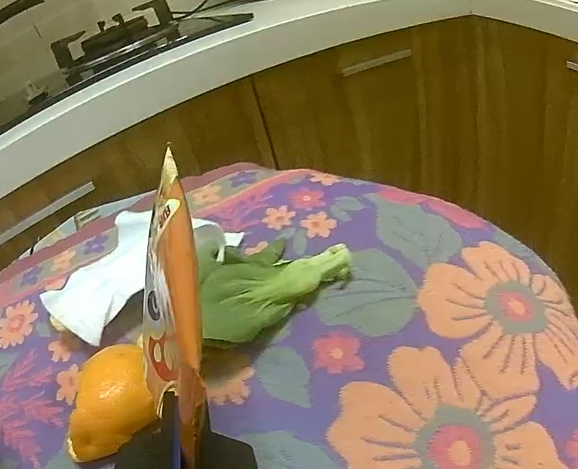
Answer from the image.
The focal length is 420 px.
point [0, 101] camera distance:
77.3 cm.
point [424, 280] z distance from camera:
25.1 cm.
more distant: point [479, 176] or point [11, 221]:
Point [479, 176].
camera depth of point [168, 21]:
69.1 cm.
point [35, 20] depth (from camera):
74.8 cm.
